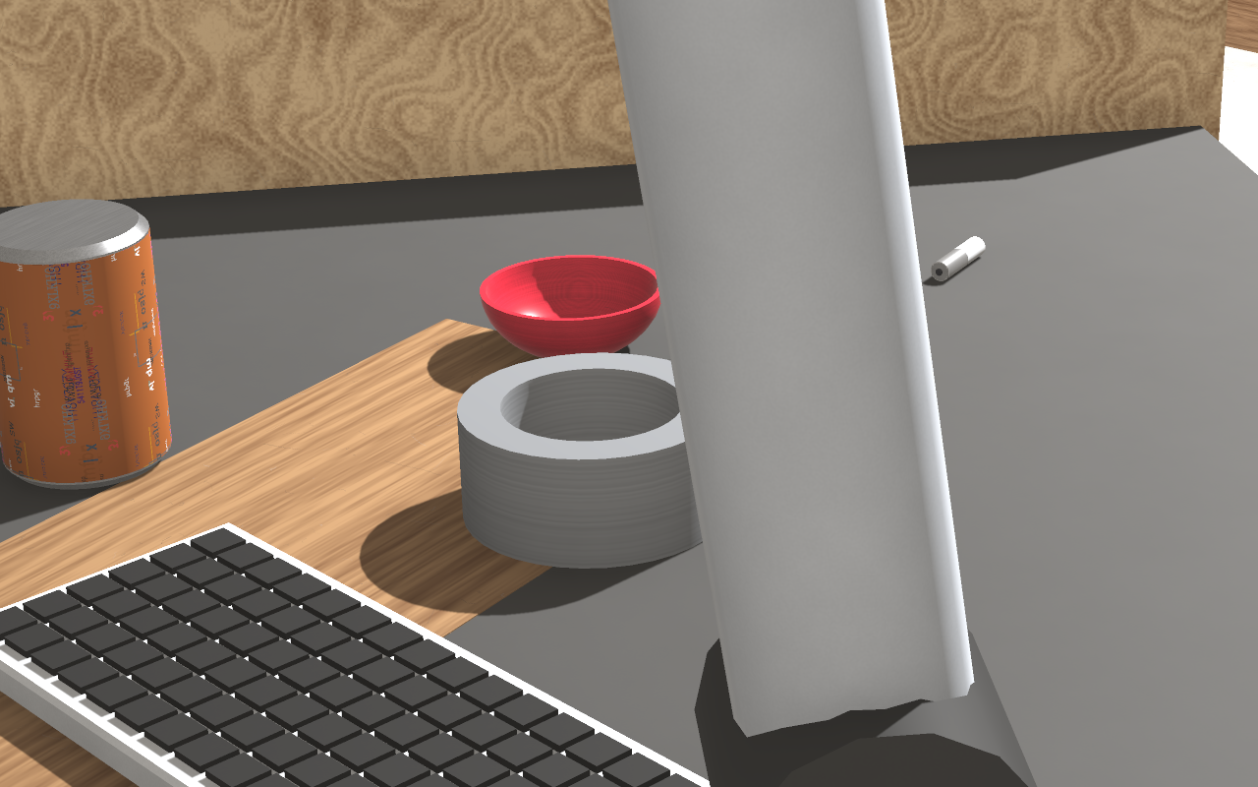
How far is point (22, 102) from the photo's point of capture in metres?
1.465

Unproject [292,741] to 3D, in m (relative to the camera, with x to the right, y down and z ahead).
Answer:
(-0.116, 0.119, 0.895)

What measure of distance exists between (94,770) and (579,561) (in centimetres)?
22.3

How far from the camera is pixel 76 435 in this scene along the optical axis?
3.660 feet

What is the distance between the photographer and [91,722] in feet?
3.008

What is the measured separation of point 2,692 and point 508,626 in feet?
0.626

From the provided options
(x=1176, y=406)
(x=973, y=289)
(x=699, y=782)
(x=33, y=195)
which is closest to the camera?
(x=699, y=782)

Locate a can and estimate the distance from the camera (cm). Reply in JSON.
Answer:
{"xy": [80, 345], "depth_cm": 110.1}

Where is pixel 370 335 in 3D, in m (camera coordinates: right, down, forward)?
(-0.128, -0.028, 1.288)

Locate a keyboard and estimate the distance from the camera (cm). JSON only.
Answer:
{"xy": [287, 684], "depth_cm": 93.8}

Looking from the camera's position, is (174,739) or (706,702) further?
(174,739)

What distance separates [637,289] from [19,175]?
0.411 metres

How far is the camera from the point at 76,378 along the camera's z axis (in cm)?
110.6

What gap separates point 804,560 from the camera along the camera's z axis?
58.3 cm

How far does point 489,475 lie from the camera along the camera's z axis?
3.447 feet

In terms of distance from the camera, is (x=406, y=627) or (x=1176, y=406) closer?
(x=406, y=627)

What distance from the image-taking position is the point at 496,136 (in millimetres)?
1510

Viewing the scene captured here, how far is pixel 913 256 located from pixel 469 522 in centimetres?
52.4

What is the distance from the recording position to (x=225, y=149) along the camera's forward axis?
1.491m
